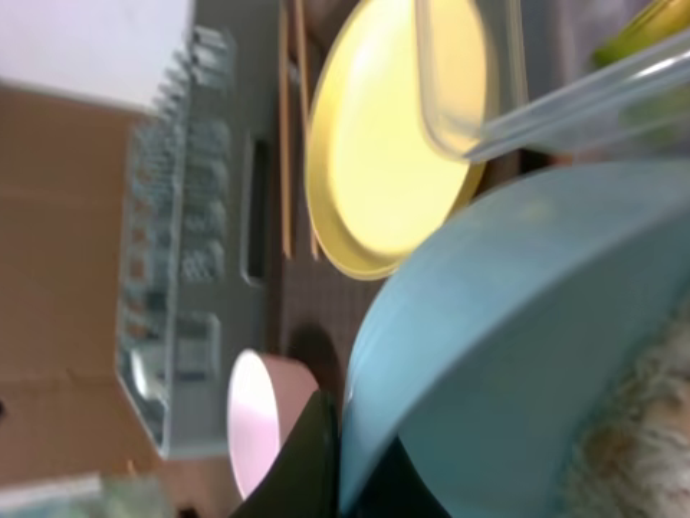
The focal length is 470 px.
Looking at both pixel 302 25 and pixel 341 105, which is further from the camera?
pixel 302 25

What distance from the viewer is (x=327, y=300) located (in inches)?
14.49

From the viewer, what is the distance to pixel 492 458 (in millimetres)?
113

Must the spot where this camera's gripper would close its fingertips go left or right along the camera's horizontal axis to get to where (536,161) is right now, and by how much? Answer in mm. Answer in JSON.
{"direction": "right", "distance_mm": 86}

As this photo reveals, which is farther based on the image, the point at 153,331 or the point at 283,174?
the point at 153,331

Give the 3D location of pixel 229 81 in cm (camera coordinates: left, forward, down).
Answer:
(11.4, 45.5, -17.5)

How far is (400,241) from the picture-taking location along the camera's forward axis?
0.944 ft

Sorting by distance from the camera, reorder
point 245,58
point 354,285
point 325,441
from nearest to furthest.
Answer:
point 325,441
point 354,285
point 245,58

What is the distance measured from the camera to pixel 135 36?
74.2 cm

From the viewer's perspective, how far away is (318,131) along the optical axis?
1.177ft

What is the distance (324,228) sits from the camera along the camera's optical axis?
34.3cm

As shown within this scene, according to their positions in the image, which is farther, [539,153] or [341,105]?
[341,105]

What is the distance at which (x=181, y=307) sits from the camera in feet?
1.40

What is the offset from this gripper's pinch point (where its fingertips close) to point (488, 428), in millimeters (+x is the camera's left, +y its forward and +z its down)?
(-35, 14, 5)

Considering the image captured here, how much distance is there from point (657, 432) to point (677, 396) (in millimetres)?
11

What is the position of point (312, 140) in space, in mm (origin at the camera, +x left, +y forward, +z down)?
(25, 361, -92)

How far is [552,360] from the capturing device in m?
0.11

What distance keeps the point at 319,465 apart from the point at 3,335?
3.510 feet

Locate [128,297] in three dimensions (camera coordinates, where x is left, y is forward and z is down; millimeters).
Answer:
(392, 837, 69)

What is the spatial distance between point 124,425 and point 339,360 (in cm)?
85.7

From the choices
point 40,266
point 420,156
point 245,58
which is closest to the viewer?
point 420,156

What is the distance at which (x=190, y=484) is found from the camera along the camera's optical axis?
731 millimetres

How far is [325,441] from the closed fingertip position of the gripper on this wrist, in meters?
0.02

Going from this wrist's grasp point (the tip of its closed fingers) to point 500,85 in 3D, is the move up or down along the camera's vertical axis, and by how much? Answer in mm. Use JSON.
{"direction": "up", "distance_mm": 112}

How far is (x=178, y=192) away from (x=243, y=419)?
0.22m

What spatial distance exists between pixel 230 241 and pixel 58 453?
2.603ft

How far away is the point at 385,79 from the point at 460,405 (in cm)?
25.6
